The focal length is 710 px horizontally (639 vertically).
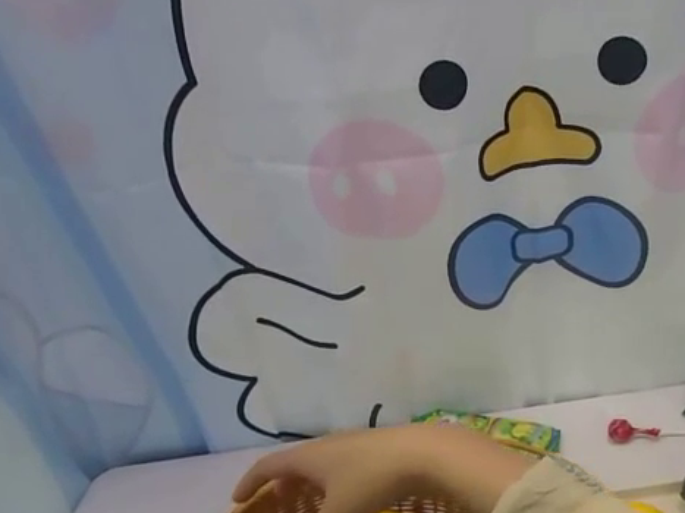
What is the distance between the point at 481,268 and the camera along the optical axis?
687 mm

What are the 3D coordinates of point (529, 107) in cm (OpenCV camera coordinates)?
(16.5, -14.7, 64.0)

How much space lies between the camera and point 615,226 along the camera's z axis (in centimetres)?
66.1

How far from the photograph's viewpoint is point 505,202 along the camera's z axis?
665 millimetres

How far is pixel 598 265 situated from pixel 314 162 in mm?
290

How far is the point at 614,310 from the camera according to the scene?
701 millimetres

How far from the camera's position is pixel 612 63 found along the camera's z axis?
0.581 m

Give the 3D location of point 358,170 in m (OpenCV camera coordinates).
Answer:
(0.016, -0.080, 0.640)

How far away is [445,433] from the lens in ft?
1.222

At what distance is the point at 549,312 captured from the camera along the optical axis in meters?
0.714

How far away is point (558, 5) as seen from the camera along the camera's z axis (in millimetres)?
582

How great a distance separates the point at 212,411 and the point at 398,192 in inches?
13.47

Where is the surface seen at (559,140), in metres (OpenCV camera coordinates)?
(0.194, -0.118, 0.640)

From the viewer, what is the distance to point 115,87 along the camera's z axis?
0.640 meters
